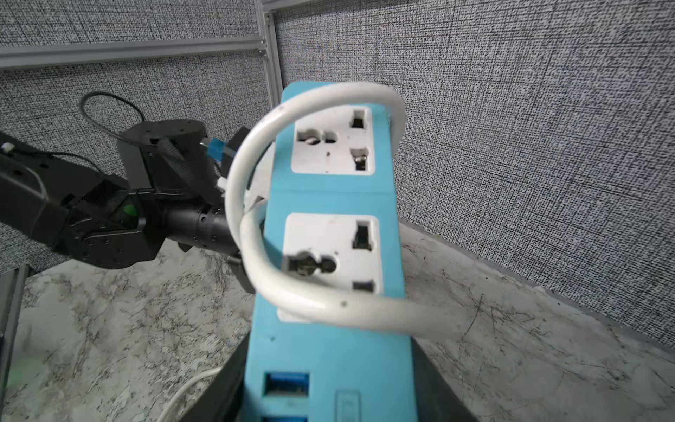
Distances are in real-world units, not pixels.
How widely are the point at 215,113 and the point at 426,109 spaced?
63.9 centimetres

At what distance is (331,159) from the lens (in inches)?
3.68

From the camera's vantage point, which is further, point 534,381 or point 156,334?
point 156,334

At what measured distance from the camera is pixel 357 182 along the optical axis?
0.09 m

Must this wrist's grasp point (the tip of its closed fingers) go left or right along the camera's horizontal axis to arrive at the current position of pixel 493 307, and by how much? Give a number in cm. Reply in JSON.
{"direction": "right", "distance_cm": 28.5}

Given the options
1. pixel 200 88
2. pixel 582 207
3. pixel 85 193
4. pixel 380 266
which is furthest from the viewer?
pixel 200 88

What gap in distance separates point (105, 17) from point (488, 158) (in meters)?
0.87

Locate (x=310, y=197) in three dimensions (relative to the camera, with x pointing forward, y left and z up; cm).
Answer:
(8.7, 0.7, 0.3)

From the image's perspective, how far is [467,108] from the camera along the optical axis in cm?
43.9

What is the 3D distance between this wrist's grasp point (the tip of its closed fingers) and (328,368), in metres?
0.03

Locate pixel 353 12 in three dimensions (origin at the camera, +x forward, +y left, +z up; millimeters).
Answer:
(550, -57, 418)

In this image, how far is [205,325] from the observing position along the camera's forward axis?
41.9cm

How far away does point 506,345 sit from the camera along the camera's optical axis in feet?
1.20

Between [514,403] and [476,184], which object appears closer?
[514,403]

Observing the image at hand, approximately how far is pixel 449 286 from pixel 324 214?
457 mm

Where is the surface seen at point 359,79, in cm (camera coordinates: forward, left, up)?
(60.9, -7.8, 30.3)

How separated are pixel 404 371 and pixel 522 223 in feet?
1.61

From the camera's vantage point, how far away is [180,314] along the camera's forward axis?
43.9 centimetres

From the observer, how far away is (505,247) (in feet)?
1.53

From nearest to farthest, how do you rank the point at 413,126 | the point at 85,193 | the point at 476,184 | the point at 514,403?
1. the point at 85,193
2. the point at 514,403
3. the point at 476,184
4. the point at 413,126

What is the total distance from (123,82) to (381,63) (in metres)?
0.64

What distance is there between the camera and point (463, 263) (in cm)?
49.3

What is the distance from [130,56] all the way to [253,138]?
2.406ft

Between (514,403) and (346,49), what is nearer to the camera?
(514,403)

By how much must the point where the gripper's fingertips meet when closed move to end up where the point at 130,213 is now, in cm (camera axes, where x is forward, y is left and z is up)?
(13.6, 20.0, 4.3)

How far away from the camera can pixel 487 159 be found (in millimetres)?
439

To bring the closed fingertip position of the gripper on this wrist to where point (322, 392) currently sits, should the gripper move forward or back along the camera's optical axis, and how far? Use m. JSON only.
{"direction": "back", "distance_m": 0.029}
